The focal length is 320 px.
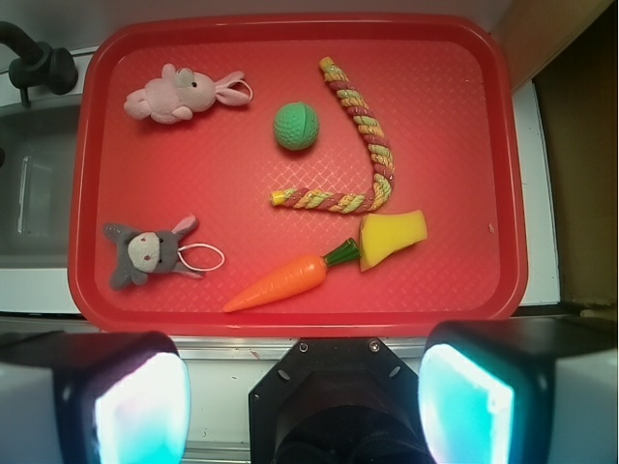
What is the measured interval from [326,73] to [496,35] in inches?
7.39

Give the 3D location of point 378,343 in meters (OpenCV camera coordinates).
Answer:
(0.072, 0.092, 0.271)

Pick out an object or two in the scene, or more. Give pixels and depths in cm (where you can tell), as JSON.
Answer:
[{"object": "pink plush bunny", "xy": [183, 94], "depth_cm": 29.3}, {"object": "braided rope", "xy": [380, 154]}, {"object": "green ball", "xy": [297, 125], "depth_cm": 27.9}, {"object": "red tray", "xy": [446, 280], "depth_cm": 29.1}, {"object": "gray animal", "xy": [143, 253], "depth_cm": 26.2}, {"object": "orange carrot", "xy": [286, 280], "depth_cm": 28.0}]

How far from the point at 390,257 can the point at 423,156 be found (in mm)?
103

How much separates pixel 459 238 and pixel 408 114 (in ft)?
0.424

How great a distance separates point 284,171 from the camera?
0.304 m

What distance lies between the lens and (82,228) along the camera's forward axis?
0.296m

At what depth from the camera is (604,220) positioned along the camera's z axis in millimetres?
242

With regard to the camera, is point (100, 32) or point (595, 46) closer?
point (595, 46)

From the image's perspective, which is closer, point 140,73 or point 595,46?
point 595,46

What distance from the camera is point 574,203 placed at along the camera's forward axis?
275 millimetres

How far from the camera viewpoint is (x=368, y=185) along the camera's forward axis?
0.301 metres

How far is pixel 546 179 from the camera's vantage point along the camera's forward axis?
303 mm

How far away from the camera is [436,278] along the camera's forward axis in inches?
11.48

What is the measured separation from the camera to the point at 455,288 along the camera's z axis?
291 millimetres

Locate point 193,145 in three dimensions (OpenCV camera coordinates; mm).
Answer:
(-98, -89, 309)

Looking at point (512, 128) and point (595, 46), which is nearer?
point (595, 46)
